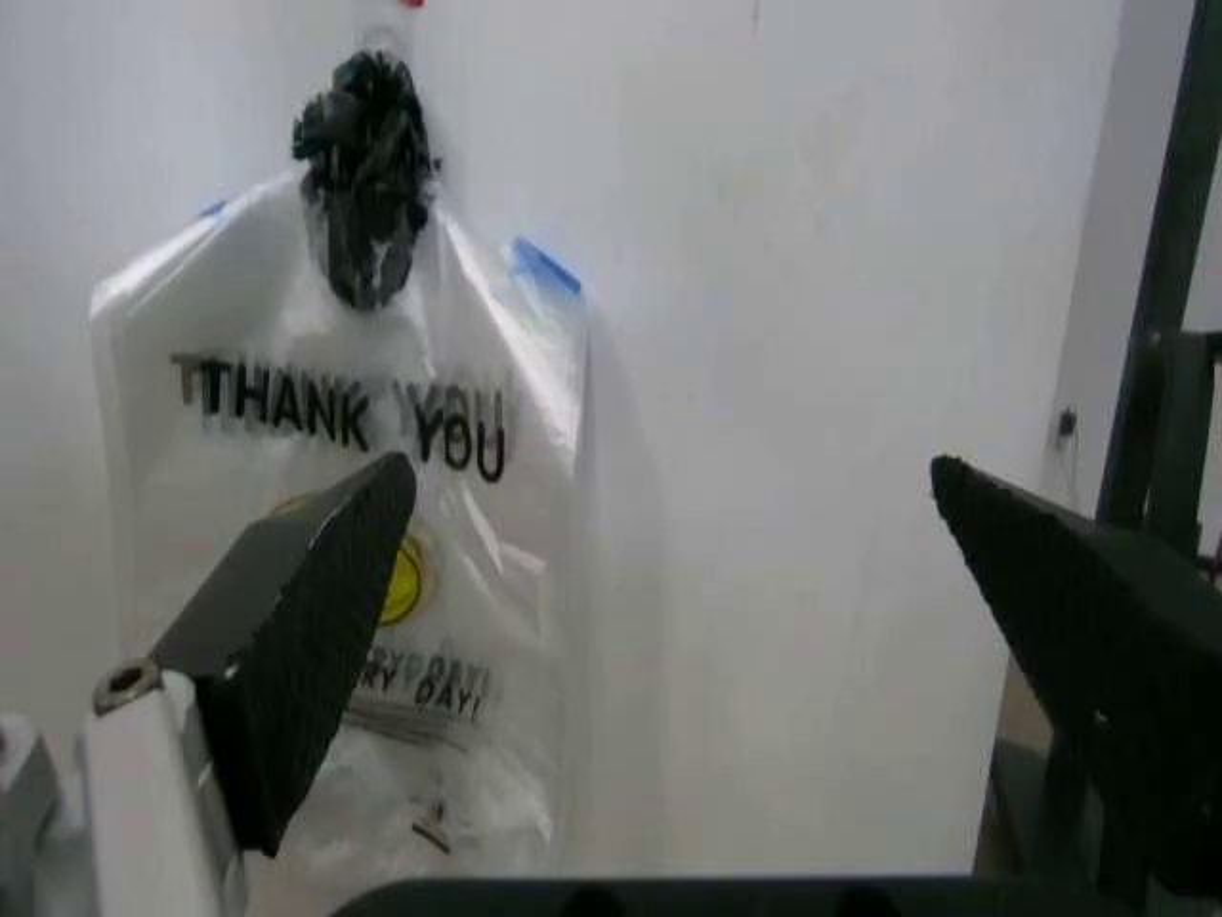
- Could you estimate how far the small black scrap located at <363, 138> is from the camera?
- 408 millimetres.
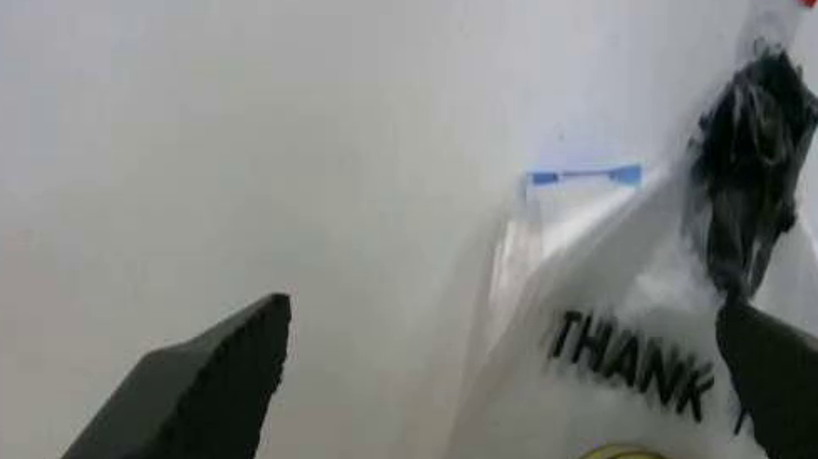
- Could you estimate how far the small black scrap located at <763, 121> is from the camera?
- 361 millimetres.
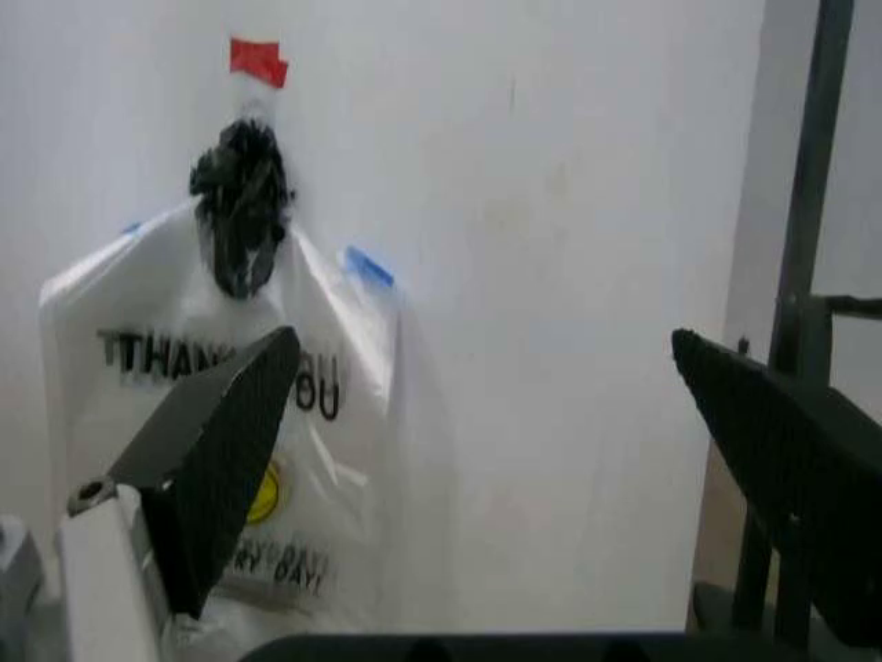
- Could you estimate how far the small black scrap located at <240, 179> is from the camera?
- 420 millimetres.
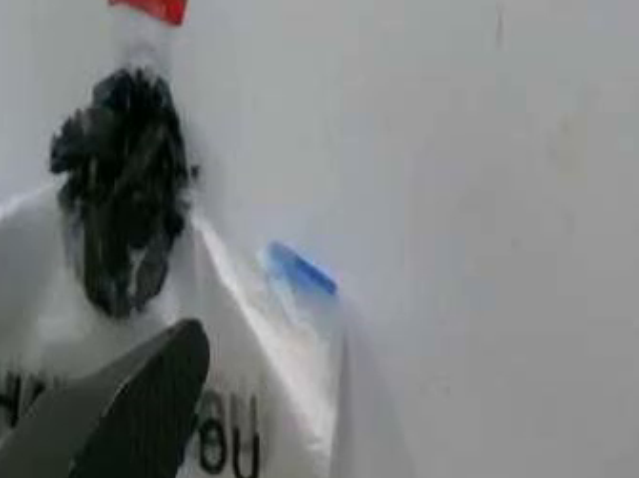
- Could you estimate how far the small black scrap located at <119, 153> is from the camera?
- 416 millimetres.
